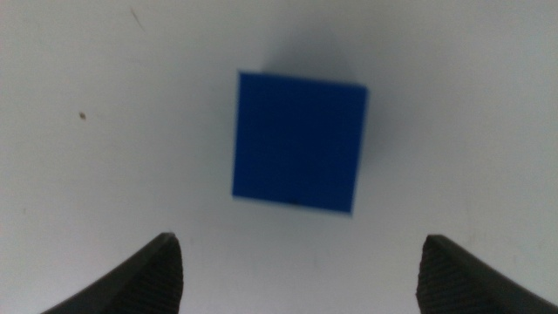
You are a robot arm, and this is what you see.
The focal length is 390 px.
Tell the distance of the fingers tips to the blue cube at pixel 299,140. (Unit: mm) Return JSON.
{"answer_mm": 53}
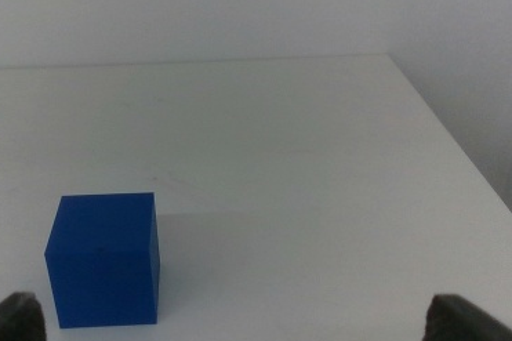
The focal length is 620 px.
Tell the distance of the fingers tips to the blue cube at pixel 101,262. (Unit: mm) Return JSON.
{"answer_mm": 187}
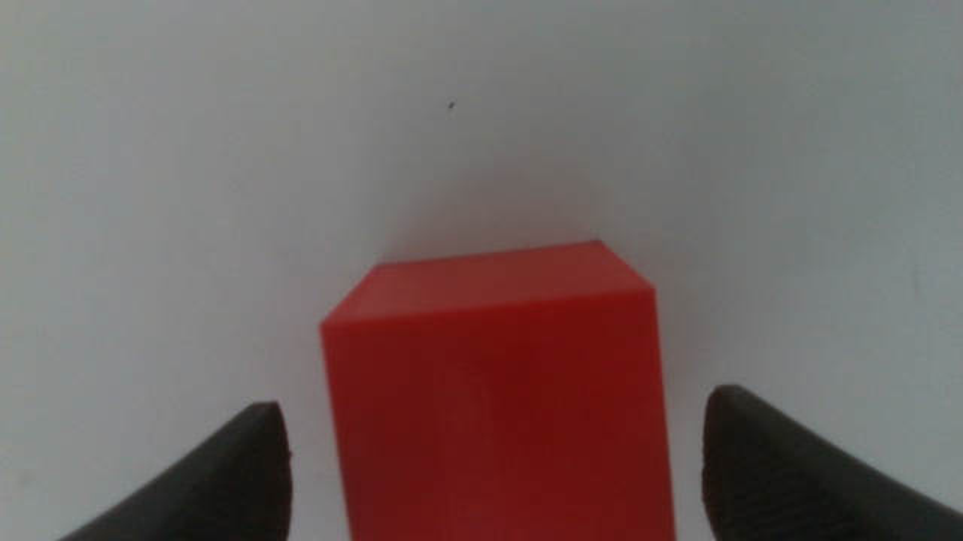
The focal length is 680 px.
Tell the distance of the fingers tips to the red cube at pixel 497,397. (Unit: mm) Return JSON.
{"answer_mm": 15}
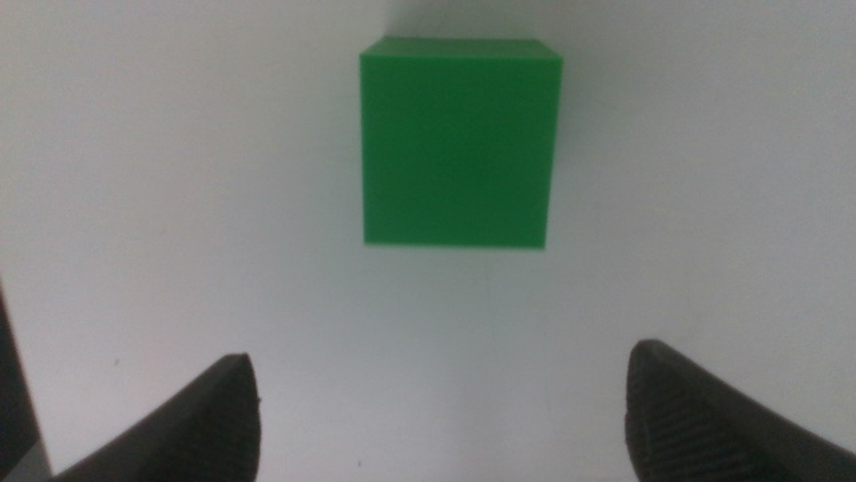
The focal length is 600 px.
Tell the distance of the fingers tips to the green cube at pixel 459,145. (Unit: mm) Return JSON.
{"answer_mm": 61}
